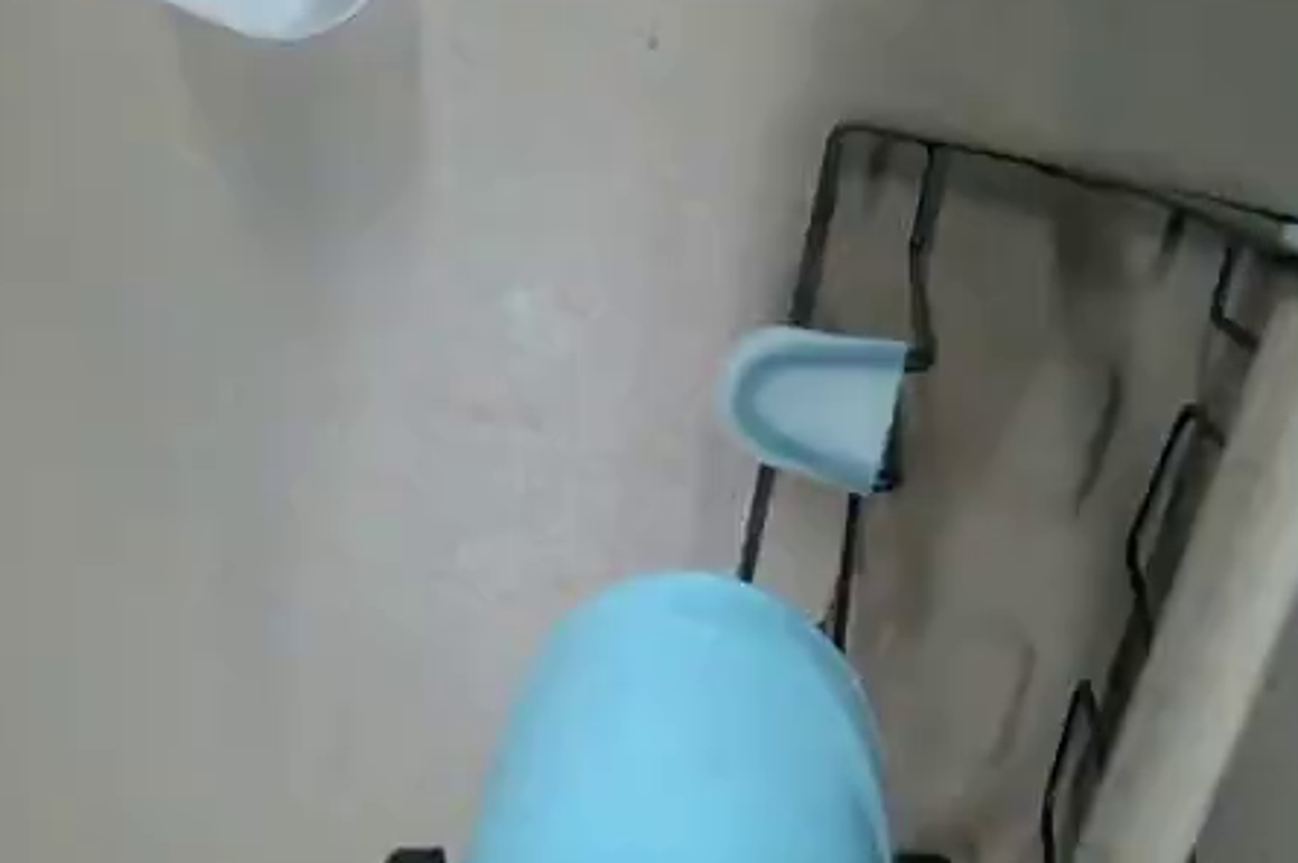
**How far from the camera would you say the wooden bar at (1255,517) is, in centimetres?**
approx. 12.6 cm

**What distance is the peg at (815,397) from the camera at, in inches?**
approx. 6.0 in

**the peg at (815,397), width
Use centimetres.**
approx. 2.4 cm

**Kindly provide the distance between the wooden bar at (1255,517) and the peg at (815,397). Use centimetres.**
approx. 5.7 cm

